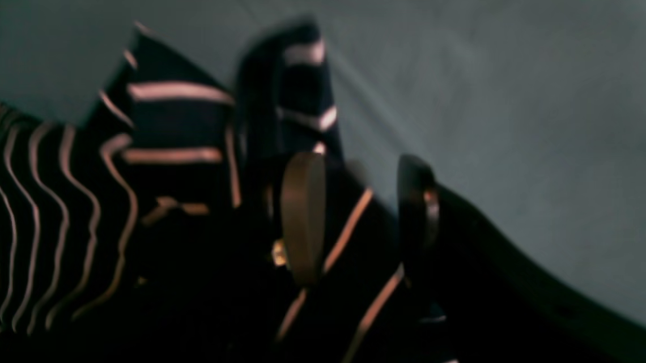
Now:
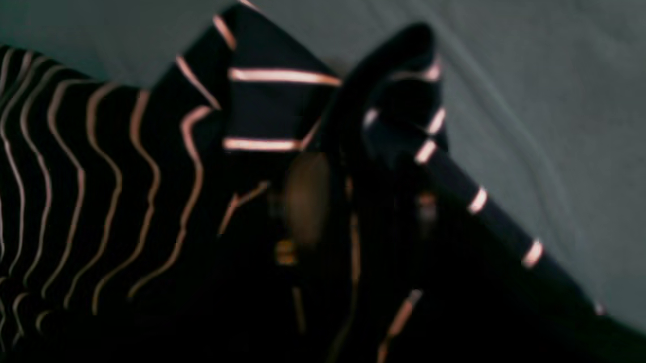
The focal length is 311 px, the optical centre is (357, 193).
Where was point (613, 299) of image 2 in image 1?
hidden
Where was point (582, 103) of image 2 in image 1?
[453, 104]
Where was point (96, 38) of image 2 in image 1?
[46, 86]
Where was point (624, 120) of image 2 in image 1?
[491, 116]
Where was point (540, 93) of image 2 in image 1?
[417, 99]
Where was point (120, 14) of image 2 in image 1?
[67, 63]
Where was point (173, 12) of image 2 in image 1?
[110, 58]
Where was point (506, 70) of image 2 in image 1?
[387, 81]
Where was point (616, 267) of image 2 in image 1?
hidden
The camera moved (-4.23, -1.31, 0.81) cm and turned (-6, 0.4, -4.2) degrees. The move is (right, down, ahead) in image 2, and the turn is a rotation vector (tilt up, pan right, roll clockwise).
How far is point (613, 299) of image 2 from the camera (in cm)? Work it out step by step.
Match in image 1: hidden, so can't triangulate
Depth ≈ 11.7 cm
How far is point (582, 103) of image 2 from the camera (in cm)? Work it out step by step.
Match in image 1: (453, 104)
Lens distortion: small
Without the rotation = (453, 104) rotated by (6, -0.4, 4.2) degrees = (462, 75)
Disparity in x = 462 − 582 = -120 px
Pixels from centre = 462 − 357 = 105 px
Depth = (focal length × move right − pixels from centre × move ahead) ÷ disparity = (311 × (-4.23) − 105 × 0.81) ÷ (-120) = (-1315.53 − 85.05) ÷ (-120) = -1400.58 ÷ (-120) = 11.7 cm
